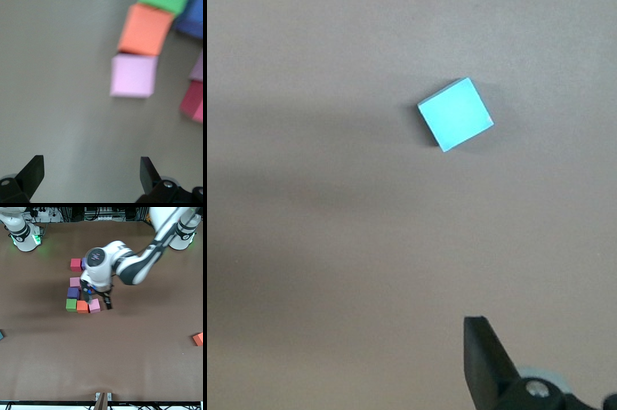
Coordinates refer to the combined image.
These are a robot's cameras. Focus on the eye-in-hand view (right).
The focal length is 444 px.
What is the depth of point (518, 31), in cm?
50.5
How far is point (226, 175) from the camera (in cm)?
56.9
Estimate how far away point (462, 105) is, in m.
0.471
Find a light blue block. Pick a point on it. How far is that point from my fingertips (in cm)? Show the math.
Where the fingertips would meet: at (334, 324), depth ≈ 16.4 cm
Light blue block: at (455, 114), depth ≈ 47.3 cm
Ahead = object depth - fingertip depth = 47.3 - 16.4 = 30.9 cm
Right of the fingertips ≈ 10.9 cm
Down from the fingertips ≈ -11.2 cm
Straight-line distance = √(ahead² + right² + down²) = √(30.9² + 10.9² + (-11.2)²) = 34.6 cm
